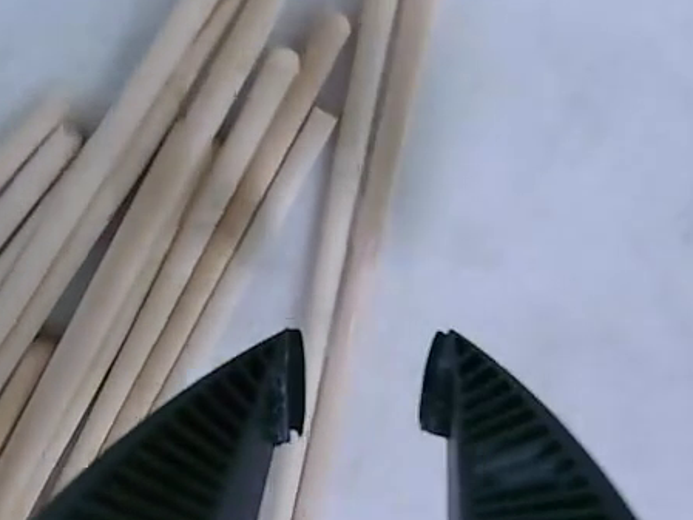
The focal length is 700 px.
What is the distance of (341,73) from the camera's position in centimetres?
12.8

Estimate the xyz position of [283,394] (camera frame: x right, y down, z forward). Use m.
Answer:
(-0.011, 0.024, 0.123)

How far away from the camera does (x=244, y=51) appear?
0.125 metres

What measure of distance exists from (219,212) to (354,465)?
0.073 metres

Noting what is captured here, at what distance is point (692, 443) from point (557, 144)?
0.084 metres

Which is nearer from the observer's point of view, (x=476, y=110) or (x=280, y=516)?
(x=476, y=110)

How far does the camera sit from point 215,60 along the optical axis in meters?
0.127

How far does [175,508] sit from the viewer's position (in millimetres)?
90

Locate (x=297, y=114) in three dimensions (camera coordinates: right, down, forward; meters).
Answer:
(-0.009, -0.027, 0.130)

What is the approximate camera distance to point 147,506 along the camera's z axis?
90 mm

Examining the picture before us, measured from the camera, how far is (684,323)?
152 mm

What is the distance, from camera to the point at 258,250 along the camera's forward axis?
14.3 centimetres

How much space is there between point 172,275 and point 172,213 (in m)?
0.014

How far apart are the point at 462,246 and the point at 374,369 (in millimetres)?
35

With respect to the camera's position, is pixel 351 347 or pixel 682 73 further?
pixel 351 347

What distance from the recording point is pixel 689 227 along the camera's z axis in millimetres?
142

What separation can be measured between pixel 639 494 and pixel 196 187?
0.130m

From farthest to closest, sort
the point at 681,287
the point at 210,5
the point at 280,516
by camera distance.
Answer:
the point at 280,516 → the point at 681,287 → the point at 210,5

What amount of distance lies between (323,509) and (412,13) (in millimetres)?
121

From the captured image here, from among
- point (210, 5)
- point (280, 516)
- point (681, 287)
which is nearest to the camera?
point (210, 5)

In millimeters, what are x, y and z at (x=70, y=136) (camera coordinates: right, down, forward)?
(-53, -23, 132)

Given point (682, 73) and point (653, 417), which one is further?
point (653, 417)

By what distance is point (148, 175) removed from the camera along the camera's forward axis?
13.7 cm
